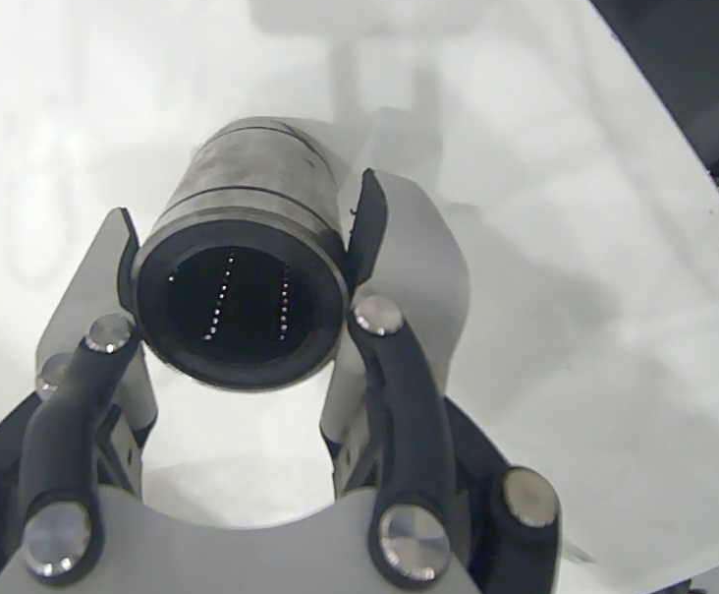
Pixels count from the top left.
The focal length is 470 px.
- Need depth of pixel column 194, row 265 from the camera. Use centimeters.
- Around 10.2 centimeters
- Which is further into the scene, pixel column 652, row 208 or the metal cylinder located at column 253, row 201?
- Pixel column 652, row 208
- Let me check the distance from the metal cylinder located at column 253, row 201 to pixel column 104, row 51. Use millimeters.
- Around 89 millimeters
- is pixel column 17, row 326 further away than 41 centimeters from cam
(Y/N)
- N
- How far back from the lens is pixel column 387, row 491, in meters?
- Around 0.068 meters
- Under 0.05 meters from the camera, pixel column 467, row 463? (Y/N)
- N
